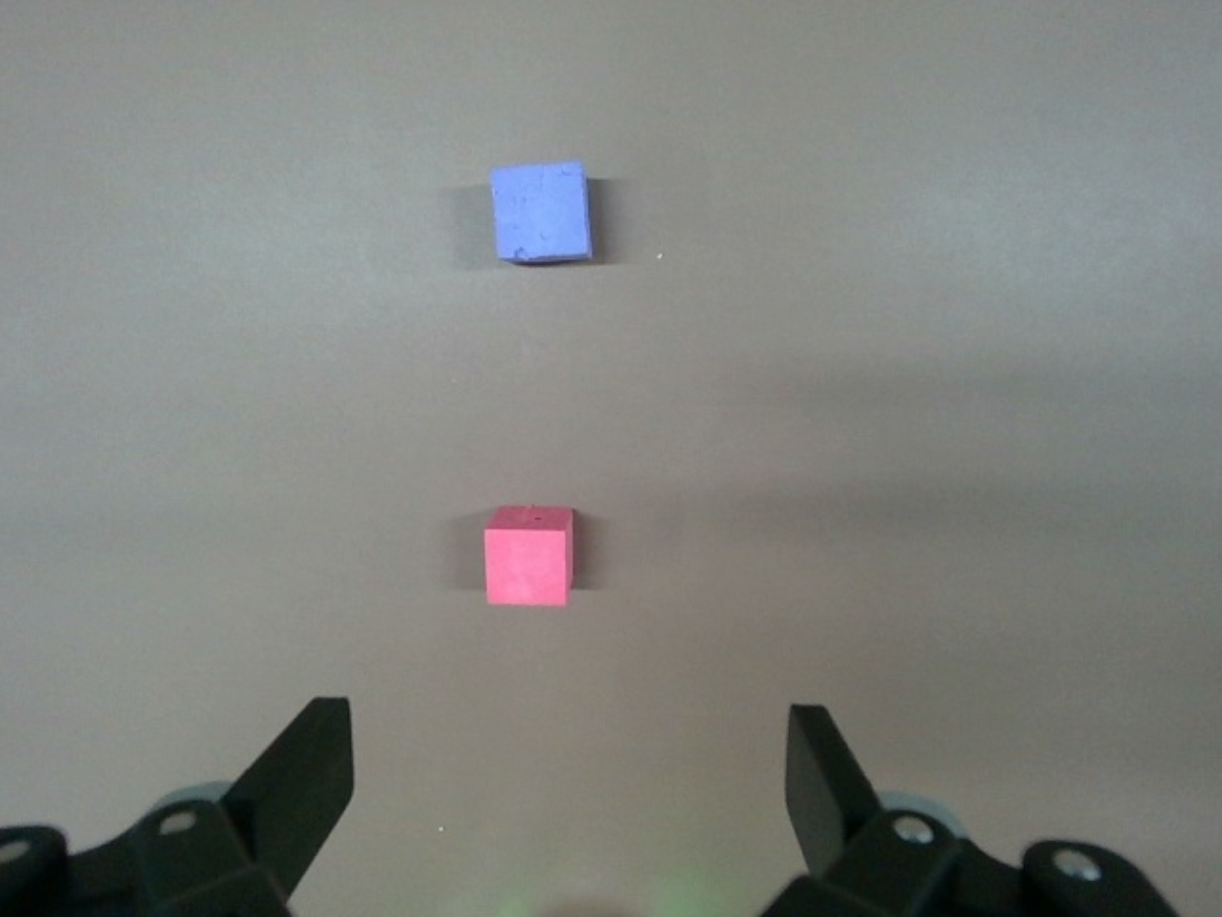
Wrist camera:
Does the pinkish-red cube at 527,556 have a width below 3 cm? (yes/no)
no

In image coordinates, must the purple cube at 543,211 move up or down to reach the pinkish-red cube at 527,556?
down

